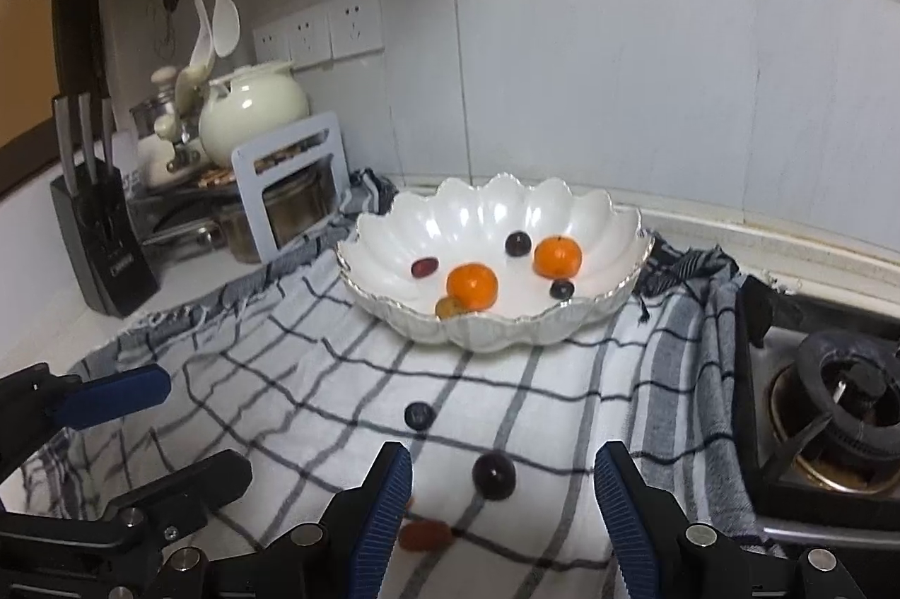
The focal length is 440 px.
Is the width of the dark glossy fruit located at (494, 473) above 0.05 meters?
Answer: nope
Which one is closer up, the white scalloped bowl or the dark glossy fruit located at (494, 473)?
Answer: the dark glossy fruit
